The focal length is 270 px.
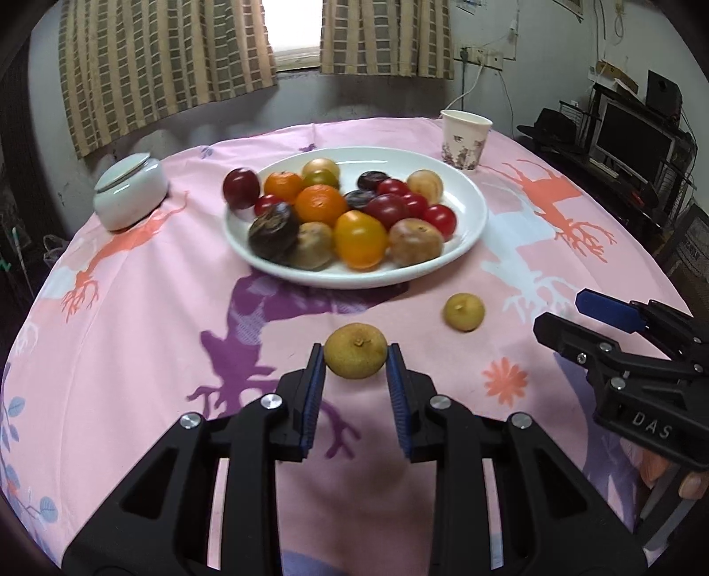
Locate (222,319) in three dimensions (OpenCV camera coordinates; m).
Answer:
(-0.099, 0.028, 0.186)

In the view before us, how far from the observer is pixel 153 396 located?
0.456 ft

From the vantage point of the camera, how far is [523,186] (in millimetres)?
310

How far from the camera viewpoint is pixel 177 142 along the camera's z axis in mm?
797

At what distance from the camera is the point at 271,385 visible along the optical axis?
0.497 feet

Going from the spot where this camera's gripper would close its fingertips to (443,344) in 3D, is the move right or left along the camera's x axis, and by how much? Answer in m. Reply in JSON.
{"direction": "right", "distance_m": 0.059}

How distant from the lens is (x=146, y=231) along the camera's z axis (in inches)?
10.94

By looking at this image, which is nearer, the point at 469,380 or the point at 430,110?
the point at 469,380

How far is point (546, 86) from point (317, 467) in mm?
1558

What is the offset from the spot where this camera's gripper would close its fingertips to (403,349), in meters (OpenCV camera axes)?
(0.031, 0.009, 0.037)

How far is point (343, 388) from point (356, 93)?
1.026m

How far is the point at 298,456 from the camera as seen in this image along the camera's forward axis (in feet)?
0.212

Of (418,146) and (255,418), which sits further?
(418,146)

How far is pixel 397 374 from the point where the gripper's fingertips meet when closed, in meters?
0.038

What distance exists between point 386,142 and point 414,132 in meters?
0.085

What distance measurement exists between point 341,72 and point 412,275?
862mm

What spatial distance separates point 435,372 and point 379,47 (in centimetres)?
89.9

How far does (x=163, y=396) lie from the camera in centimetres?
14.0

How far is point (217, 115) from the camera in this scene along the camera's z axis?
0.781m

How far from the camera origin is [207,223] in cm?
27.5

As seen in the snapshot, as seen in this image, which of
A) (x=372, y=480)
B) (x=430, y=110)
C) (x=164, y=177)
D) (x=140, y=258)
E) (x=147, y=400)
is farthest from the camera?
(x=430, y=110)

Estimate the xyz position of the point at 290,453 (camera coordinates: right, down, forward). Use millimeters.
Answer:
(-18, 49, 64)

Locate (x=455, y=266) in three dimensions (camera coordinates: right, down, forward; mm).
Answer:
(85, -12, 218)

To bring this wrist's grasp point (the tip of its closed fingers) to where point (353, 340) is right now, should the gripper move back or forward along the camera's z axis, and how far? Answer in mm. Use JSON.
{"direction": "back", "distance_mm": 21}

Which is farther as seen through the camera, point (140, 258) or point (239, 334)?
point (140, 258)

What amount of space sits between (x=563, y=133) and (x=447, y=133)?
3.023 ft

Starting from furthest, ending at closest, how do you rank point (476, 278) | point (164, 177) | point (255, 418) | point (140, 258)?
point (164, 177) → point (140, 258) → point (476, 278) → point (255, 418)
